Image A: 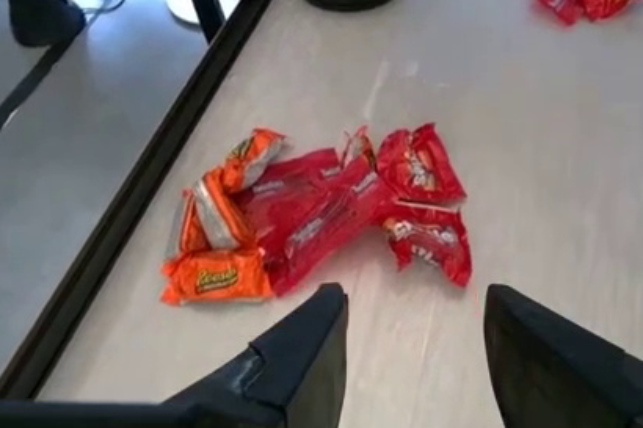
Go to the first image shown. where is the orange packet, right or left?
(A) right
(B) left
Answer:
B
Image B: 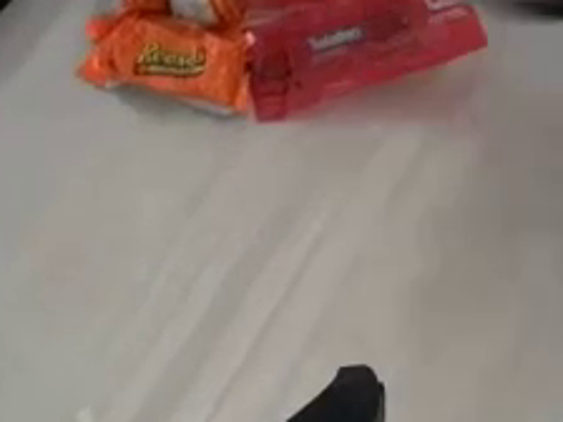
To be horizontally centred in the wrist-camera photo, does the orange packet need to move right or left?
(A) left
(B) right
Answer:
B
